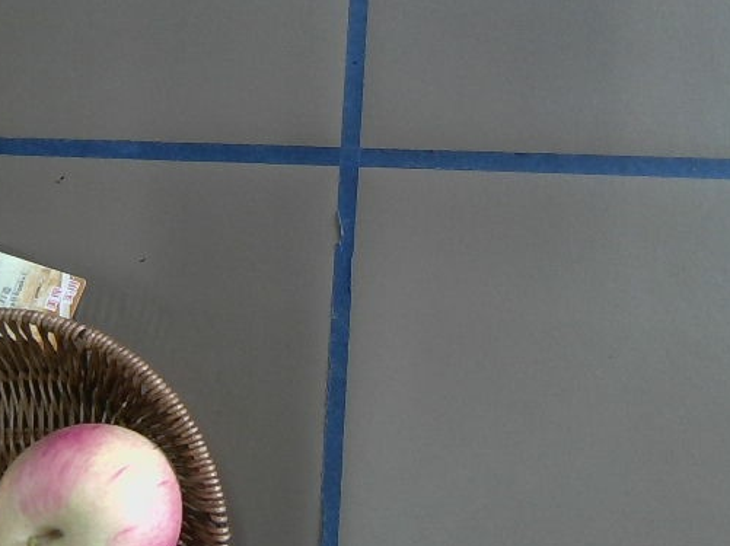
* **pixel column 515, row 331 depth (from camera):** 14 inches
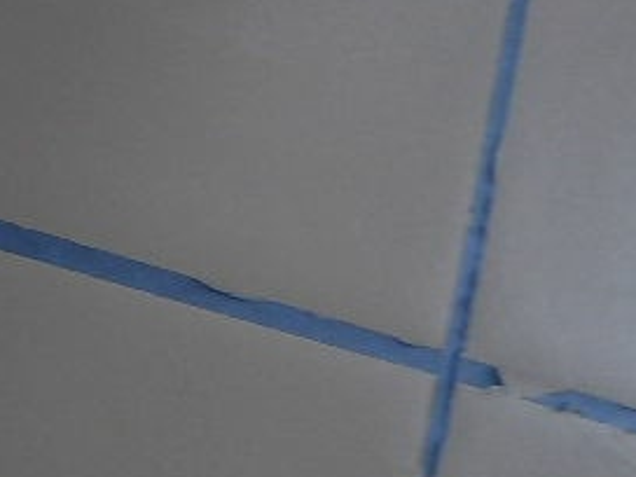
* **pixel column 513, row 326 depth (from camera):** 18 inches
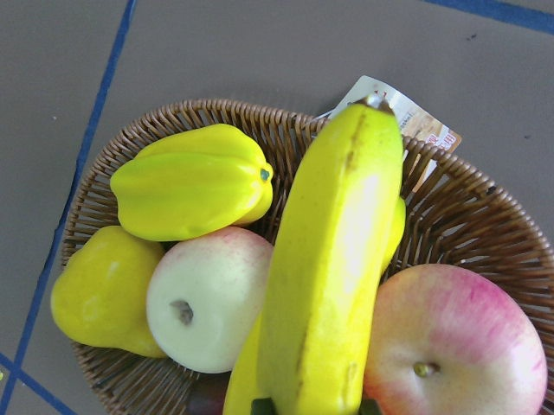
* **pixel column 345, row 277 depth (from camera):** 5 inches
